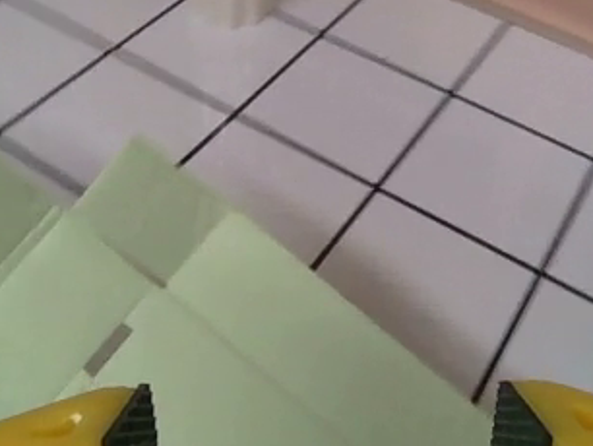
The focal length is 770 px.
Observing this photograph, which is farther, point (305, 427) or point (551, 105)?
point (551, 105)

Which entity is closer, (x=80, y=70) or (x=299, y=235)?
(x=299, y=235)

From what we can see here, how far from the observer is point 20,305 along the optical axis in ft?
0.860

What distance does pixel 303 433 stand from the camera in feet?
0.868

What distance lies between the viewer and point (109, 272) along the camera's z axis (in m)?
0.268

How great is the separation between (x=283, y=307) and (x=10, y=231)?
95 millimetres

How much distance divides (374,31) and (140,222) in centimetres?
31.1

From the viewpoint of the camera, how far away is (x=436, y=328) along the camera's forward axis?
38.1 cm

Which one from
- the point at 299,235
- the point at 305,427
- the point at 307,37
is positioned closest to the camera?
the point at 305,427

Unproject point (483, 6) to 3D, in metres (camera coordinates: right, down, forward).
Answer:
(0.139, -0.161, 0.555)

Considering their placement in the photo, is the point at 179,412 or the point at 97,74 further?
the point at 97,74

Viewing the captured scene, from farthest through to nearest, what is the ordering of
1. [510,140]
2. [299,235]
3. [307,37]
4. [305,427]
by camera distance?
[307,37], [510,140], [299,235], [305,427]

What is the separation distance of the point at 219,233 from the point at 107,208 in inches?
1.57

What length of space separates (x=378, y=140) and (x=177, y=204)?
21.6 centimetres

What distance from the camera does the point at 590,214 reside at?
1.422 ft

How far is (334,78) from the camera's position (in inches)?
19.38

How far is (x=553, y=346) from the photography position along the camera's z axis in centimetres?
37.9

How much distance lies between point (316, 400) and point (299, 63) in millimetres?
287

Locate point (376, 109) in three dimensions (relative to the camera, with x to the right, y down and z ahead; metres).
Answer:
(0.050, -0.072, 0.476)

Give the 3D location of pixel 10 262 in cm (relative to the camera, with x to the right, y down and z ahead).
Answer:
(-9.6, 1.3, 26.0)

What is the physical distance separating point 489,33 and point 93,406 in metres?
0.501

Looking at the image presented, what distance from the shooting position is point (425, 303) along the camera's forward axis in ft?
1.276

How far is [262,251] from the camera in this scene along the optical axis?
27.2cm
